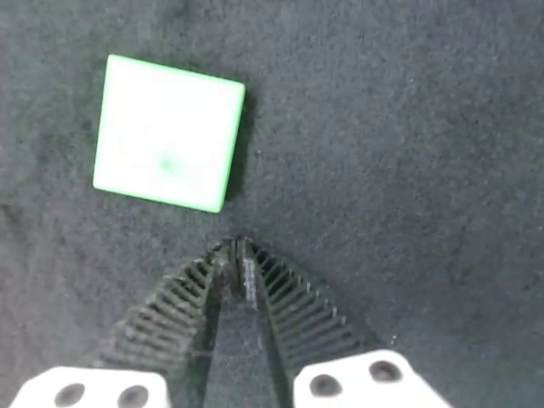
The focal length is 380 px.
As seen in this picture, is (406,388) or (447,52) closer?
(406,388)

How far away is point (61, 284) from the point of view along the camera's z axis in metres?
0.124

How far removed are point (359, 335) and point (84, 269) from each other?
87 mm

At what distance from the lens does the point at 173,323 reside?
89 millimetres

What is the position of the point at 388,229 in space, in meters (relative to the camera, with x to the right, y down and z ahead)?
(0.038, 0.010, 0.120)

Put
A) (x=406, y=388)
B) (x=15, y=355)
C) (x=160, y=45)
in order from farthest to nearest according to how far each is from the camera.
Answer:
1. (x=15, y=355)
2. (x=160, y=45)
3. (x=406, y=388)

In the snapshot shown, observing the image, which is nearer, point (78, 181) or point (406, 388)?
point (406, 388)

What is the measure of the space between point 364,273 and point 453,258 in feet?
0.093

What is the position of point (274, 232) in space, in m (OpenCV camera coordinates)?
(0.002, 0.011, 0.120)

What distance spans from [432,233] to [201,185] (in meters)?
0.072

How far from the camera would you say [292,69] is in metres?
0.110

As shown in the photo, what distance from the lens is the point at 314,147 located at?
0.115m

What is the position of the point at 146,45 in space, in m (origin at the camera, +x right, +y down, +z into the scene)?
(-0.034, -0.043, 0.109)

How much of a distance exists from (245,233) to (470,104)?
7.6cm

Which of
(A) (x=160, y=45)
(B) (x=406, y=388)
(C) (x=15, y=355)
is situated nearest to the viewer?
(B) (x=406, y=388)

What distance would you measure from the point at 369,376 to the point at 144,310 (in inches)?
2.07

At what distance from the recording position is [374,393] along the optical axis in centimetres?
7.0

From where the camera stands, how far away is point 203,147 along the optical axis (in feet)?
0.341

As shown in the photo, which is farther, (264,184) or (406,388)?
(264,184)

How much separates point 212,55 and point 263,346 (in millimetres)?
92

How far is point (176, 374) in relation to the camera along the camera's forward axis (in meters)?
0.077

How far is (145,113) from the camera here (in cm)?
10.2

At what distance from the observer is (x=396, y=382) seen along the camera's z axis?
0.073m
